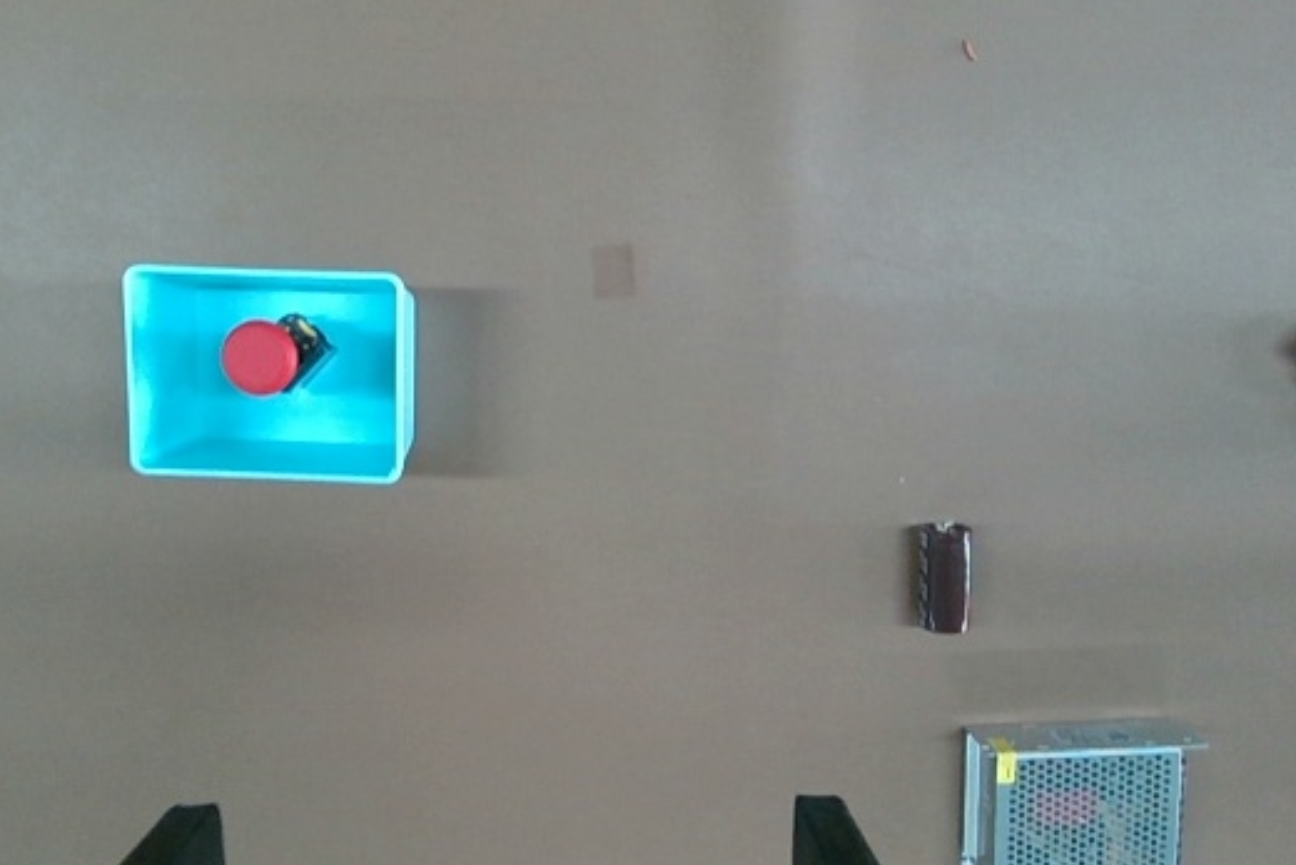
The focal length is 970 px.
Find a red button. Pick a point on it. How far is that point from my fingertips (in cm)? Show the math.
Where the fingertips would meet: at (515, 824), depth: about 16.4 cm
Red button: at (260, 355), depth: about 48.4 cm
Ahead = object depth - fingertip depth = 48.4 - 16.4 = 32.0 cm
Right of the fingertips: about -14.8 cm
Down from the fingertips: about -11.5 cm
Straight-line distance = sqrt(ahead^2 + right^2 + down^2) = sqrt(32.0^2 + (-14.8)^2 + (-11.5)^2) = 37.1 cm
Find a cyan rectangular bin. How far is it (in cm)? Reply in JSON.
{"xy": [345, 430], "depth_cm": 57.4}
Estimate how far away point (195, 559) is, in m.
0.587
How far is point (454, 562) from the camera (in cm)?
58.5
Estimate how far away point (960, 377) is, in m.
0.562
